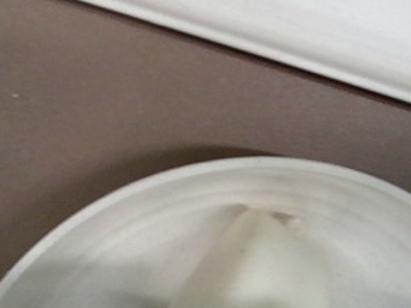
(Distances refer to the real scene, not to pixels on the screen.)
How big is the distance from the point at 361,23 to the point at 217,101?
2.12 inches

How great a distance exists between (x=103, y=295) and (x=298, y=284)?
0.212ft

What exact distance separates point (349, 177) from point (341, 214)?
0.020 m

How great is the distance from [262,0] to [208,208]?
0.229ft

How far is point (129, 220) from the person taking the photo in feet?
0.618

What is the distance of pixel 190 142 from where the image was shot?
194 mm

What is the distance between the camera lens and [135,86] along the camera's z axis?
189 millimetres

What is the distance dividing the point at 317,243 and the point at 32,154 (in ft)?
0.327

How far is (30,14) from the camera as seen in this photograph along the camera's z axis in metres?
0.182

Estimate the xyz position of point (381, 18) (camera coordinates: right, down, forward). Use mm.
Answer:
(58, -45, 192)

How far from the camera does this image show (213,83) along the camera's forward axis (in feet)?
0.630

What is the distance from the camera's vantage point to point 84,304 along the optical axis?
193 millimetres

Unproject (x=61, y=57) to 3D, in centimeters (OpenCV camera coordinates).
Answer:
(-4.6, -3.1, 18.5)

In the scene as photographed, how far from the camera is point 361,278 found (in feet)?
0.664

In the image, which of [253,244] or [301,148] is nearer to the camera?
[253,244]

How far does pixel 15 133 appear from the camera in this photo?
18.7 centimetres

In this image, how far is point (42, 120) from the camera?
0.187 metres

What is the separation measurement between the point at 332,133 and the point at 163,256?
0.071 m

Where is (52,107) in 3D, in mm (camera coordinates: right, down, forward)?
(-50, -15, 187)
